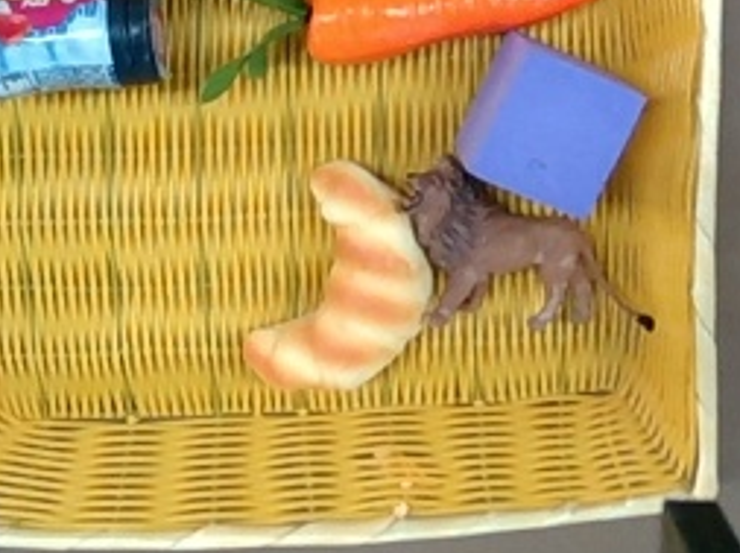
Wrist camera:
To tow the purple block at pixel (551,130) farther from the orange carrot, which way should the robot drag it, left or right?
right

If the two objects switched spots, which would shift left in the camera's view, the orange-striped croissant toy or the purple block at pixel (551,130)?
the purple block

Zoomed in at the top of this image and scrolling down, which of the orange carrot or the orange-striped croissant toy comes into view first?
the orange carrot

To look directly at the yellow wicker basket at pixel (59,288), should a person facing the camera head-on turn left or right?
right

